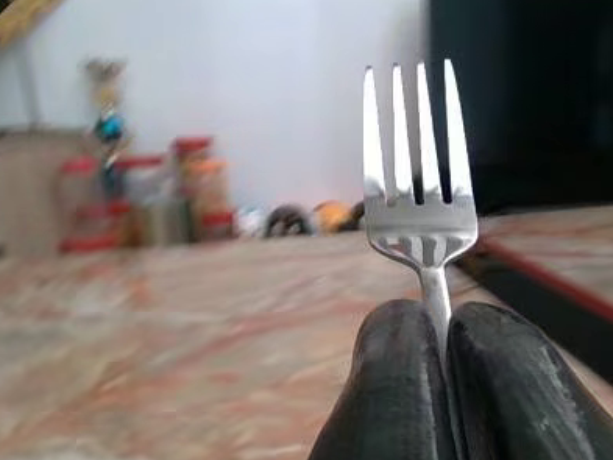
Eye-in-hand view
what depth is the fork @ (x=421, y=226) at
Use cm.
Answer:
Estimated at 12.6 cm.
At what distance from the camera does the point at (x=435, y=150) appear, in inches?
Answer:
Somewhere near 5.8 in.
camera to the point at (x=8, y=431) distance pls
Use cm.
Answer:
The depth is 41.6 cm.
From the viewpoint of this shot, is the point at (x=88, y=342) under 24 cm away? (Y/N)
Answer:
N
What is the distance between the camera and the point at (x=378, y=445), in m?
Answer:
Looks like 0.061 m.
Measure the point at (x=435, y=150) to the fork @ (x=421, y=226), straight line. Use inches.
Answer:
Approximately 1.1 in.
